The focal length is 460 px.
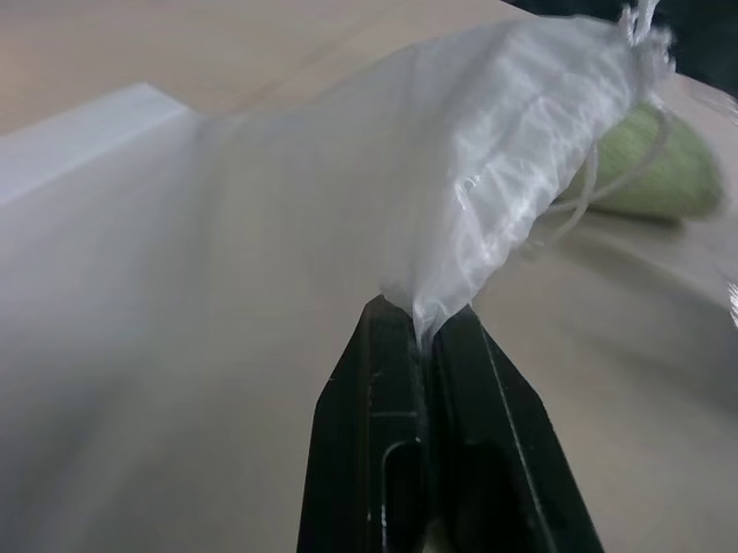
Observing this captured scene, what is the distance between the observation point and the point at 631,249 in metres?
0.241

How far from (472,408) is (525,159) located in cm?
5.4

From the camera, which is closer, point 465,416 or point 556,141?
point 465,416

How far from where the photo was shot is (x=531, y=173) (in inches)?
3.58

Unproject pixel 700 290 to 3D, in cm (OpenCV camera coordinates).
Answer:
(16.8, 0.7, 23.1)

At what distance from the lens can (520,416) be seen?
0.061 metres

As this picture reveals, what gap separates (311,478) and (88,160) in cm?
18.9

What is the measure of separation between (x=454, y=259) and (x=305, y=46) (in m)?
0.297

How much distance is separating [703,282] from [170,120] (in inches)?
11.21

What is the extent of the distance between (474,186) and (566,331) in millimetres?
125

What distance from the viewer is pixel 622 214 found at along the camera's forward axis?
0.858 feet

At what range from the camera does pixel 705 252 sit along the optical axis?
0.840 ft

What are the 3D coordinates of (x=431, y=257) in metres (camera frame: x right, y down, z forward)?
(0.010, -0.003, 0.078)

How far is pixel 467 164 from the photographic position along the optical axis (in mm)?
87

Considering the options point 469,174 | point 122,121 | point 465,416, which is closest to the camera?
point 465,416

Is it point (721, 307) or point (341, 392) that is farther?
point (721, 307)

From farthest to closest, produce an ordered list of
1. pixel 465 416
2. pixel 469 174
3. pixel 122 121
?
pixel 122 121, pixel 469 174, pixel 465 416

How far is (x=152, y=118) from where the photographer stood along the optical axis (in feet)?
0.725

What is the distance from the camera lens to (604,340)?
189 mm

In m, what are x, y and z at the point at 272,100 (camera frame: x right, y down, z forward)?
(-0.056, -0.100, 0.259)

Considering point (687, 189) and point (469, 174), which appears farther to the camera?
point (687, 189)

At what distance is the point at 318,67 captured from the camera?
0.303 meters
